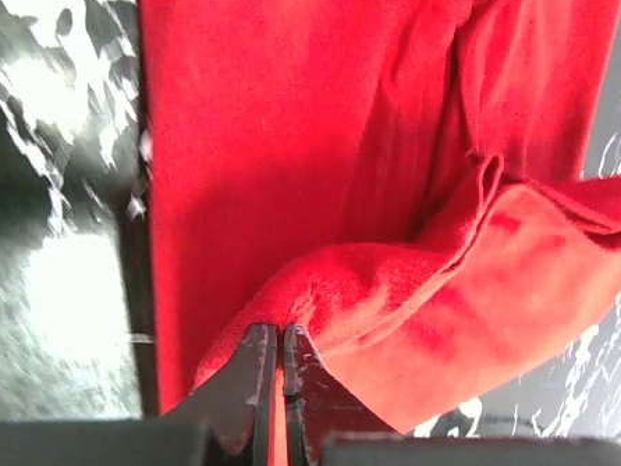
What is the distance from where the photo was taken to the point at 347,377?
22.4 cm

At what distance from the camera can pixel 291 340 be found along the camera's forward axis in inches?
4.81

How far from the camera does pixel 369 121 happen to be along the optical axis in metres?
0.207

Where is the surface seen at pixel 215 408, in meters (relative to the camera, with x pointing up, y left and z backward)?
(-0.027, 0.015, -0.083)

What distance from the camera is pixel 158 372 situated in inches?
7.88

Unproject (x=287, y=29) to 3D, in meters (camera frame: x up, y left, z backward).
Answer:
(0.065, 0.007, -0.177)

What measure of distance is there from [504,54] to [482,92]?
1.6cm

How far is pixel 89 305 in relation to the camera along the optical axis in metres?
0.175

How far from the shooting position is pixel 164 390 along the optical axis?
0.643ft

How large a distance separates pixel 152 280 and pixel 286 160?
0.205ft

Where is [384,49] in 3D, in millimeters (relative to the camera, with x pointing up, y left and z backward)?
(66, -27, -200)

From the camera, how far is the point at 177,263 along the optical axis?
0.592ft

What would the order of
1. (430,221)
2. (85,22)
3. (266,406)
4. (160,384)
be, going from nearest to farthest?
(266,406) → (85,22) → (160,384) → (430,221)

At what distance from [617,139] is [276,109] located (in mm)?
254

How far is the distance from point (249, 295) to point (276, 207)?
1.29 inches

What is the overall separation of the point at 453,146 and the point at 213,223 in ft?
0.345

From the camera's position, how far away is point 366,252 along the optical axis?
0.191 meters

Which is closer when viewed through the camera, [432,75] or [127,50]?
[127,50]

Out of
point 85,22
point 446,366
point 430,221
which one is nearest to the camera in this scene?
point 85,22

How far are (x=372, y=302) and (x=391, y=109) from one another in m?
0.077

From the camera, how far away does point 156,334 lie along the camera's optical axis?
0.188 meters

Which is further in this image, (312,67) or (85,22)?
(312,67)

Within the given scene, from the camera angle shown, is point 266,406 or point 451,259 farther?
point 451,259
